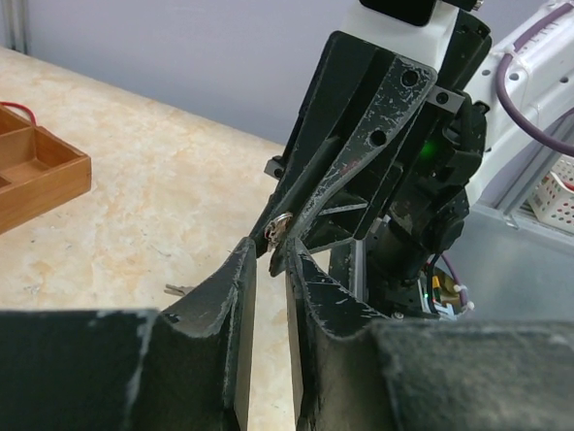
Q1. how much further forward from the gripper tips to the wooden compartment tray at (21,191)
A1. 15.8 cm

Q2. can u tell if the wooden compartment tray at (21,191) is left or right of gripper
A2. left

